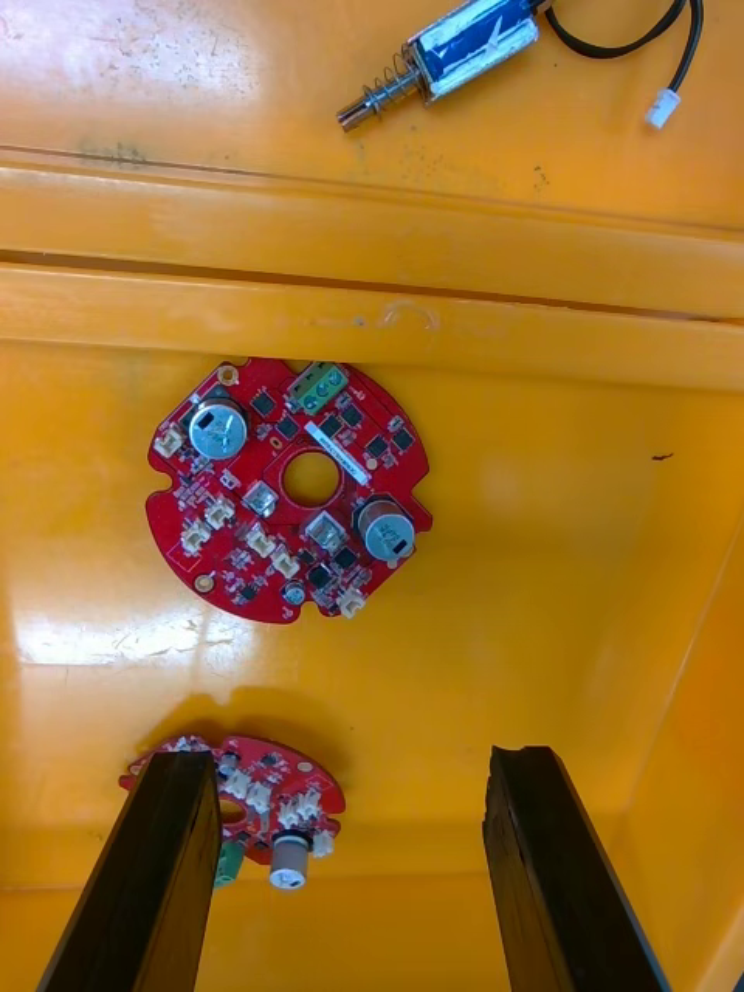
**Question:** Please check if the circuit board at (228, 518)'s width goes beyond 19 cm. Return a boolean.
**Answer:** False

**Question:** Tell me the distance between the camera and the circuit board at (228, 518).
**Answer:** Roughly 19.7 cm

